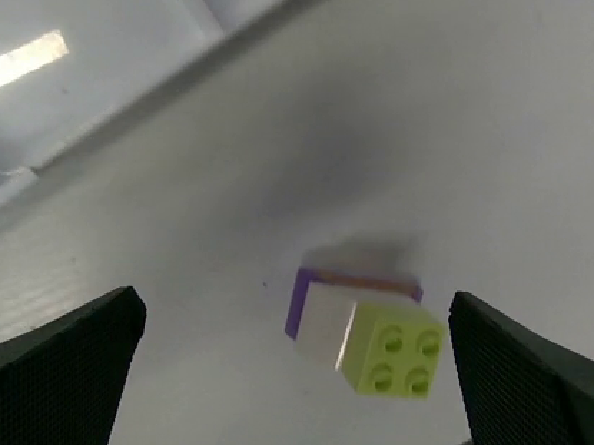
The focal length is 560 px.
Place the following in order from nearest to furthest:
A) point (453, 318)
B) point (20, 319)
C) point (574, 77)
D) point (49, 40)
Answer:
1. point (453, 318)
2. point (49, 40)
3. point (20, 319)
4. point (574, 77)

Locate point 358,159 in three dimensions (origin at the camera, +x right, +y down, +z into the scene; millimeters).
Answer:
(27, -28, 248)

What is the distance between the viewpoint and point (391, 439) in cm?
28.6

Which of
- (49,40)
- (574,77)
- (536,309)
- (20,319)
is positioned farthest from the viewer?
(536,309)

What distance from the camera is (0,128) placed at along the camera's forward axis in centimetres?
21.0

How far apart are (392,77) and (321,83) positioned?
0.106 ft

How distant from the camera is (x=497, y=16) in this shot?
0.814 ft

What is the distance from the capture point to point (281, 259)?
25.1 centimetres

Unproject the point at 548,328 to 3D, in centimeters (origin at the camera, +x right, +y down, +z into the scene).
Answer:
(13.5, 5.7, 29.4)

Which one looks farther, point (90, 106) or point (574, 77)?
point (574, 77)

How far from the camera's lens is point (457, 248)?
0.270 m

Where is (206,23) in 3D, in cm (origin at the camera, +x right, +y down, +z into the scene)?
(-3.5, -7.7, 21.8)

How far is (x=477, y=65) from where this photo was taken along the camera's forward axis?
251mm

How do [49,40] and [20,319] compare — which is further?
[20,319]

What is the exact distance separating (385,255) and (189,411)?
116 millimetres

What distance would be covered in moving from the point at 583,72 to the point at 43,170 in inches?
9.68

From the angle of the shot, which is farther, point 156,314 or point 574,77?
point 574,77

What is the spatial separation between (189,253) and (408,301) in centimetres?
9.9

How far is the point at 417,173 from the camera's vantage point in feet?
0.841

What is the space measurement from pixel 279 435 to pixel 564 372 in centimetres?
20.4

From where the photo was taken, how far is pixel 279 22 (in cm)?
22.7

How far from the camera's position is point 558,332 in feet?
0.971

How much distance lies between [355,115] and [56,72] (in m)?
0.120
